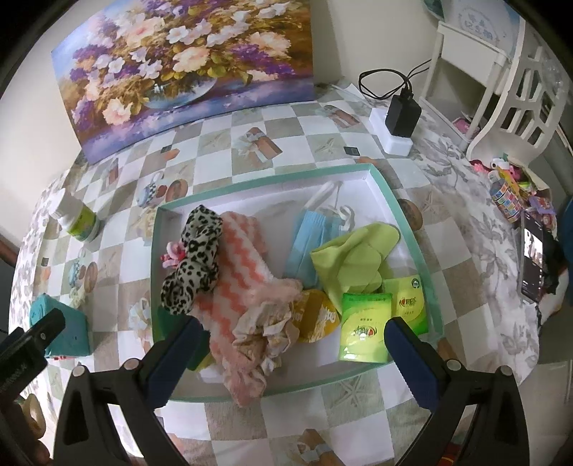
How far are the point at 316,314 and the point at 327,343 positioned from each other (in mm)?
36

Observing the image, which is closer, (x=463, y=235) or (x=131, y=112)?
(x=463, y=235)

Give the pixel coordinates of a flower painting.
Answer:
(186, 68)

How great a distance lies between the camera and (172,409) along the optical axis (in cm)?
17.3

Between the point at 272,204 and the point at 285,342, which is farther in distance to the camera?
the point at 272,204

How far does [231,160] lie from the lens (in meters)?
0.32

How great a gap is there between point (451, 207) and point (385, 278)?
0.19 m

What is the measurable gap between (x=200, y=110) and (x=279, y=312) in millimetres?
449

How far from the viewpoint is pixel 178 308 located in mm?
155

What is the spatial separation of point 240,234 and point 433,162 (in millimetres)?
368

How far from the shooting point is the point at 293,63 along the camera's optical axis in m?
0.32

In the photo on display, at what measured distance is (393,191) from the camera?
11.36 inches

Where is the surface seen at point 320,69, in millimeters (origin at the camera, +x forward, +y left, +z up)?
(405, -76, 459)

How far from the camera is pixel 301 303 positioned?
0.20m

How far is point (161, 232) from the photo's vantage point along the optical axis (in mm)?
246

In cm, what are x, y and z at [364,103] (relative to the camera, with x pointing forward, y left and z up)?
(39.2, -16.7, 33.7)

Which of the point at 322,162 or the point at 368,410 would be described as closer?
the point at 368,410

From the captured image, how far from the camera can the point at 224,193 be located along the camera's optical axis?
25.9cm
